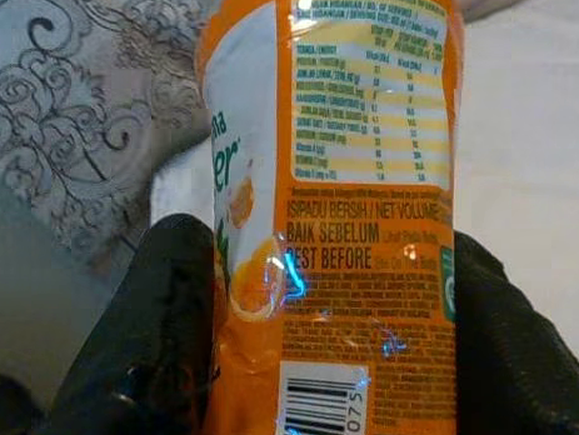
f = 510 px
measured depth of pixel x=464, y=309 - 7 centimeters
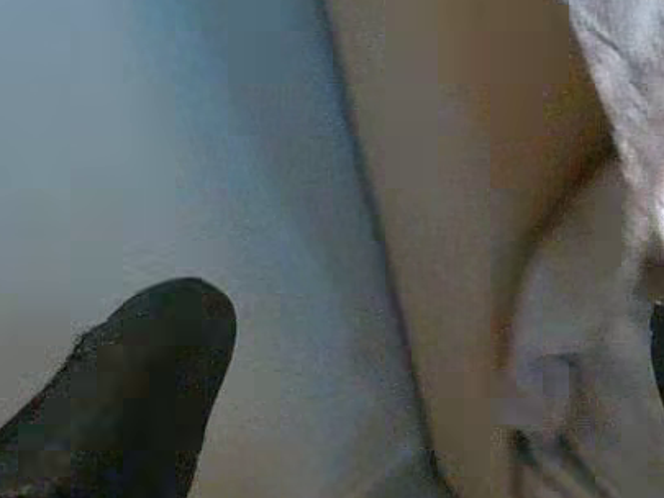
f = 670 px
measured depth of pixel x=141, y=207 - 44 centimeters
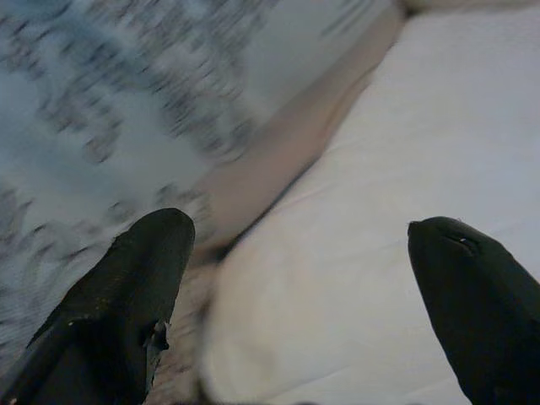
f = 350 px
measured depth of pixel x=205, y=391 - 28 centimeters
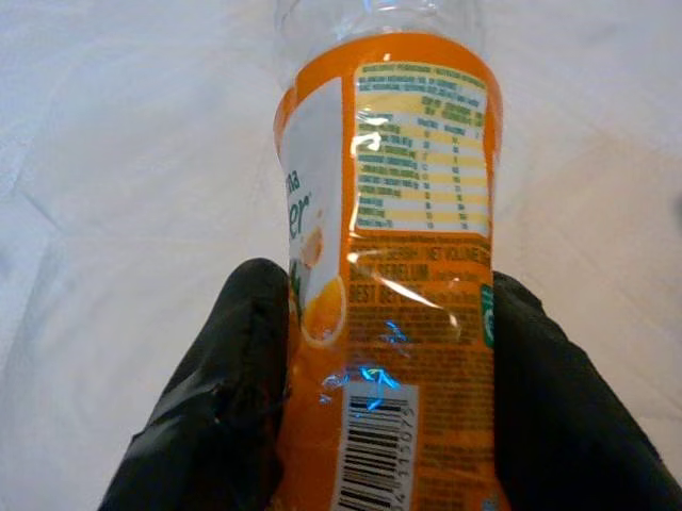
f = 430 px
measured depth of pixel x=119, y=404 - 15 centimeters
